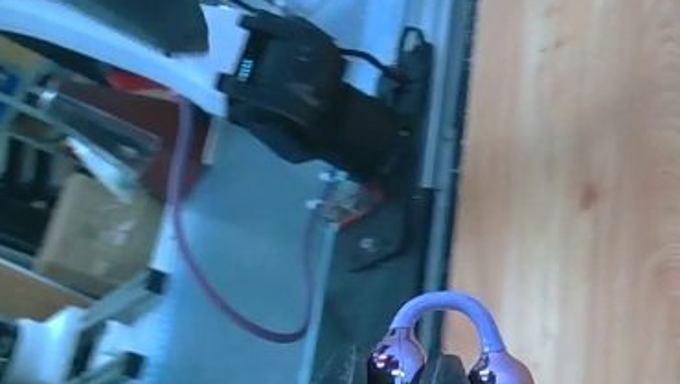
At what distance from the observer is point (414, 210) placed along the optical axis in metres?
0.58

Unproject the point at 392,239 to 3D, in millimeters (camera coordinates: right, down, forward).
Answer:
(40, 36, 584)

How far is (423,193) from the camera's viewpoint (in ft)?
1.90

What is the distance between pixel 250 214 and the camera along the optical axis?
0.86 metres

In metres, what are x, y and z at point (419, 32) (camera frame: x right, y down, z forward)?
(0.070, -0.134, 0.686)

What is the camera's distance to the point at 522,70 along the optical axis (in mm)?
551

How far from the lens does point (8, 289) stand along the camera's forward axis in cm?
412.4

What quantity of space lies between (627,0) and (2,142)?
17.718ft

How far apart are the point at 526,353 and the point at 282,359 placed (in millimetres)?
285

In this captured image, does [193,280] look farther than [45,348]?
No

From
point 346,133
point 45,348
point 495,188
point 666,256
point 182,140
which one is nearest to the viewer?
point 666,256

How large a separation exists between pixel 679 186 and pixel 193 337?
1.938ft

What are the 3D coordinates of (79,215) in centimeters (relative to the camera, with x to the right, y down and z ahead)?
(-122.4, 12.5, 389.7)

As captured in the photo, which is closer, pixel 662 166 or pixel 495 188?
pixel 662 166

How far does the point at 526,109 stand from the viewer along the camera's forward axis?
52.9 cm

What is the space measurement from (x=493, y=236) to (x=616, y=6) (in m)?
0.16

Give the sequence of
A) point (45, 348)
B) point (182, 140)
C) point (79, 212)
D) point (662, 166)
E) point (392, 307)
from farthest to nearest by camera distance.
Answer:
point (79, 212) > point (45, 348) > point (182, 140) > point (392, 307) > point (662, 166)

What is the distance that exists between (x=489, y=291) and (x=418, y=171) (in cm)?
14.1

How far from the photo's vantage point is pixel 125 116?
3.418ft

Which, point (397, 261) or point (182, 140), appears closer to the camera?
point (397, 261)

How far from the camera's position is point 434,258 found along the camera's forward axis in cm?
54.7

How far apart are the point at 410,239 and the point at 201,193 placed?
0.51 meters

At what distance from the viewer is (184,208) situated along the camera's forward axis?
1.05m
